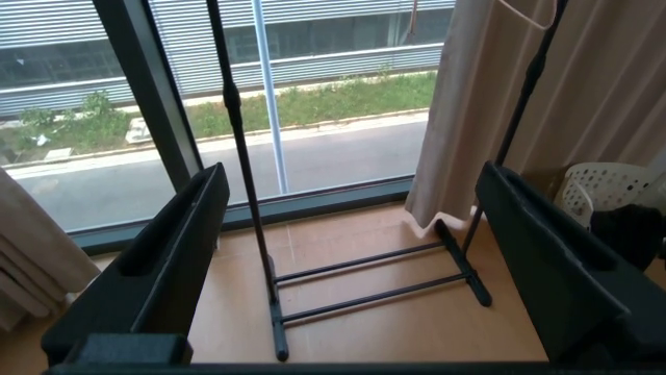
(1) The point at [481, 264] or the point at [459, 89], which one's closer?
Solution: The point at [459, 89].
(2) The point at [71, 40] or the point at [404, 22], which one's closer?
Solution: The point at [71, 40].
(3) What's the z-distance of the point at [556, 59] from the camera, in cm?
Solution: 101.6 centimetres.
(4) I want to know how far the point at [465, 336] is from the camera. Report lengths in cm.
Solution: 116.6 centimetres.
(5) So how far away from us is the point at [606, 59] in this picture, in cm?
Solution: 102.5 centimetres.
